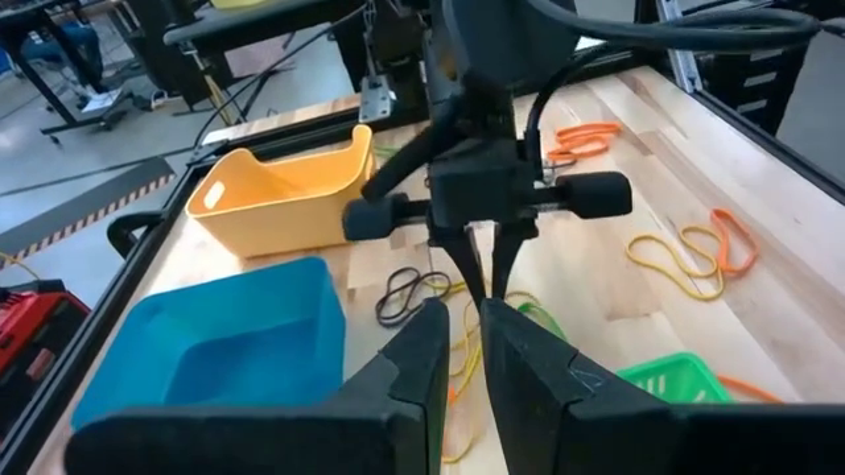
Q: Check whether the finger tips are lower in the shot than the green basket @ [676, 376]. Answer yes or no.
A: No.
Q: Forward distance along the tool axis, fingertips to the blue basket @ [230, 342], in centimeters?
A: It's 25.4 centimeters.
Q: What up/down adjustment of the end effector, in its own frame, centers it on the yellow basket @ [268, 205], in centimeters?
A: You'd move 5.6 centimeters down.
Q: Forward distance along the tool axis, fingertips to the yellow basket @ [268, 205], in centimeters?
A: It's 31.8 centimeters.
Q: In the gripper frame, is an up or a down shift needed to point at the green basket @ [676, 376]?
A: Move down.
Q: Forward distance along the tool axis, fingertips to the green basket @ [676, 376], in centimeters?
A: It's 10.7 centimeters.
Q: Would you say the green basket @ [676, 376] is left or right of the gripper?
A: I'd say right.
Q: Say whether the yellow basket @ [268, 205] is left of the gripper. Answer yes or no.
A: yes
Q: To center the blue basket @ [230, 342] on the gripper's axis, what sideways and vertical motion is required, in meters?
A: It's 0.199 meters left and 0.175 meters down.
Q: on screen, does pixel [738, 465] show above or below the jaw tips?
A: Pixel [738, 465] appears below the jaw tips in the image.
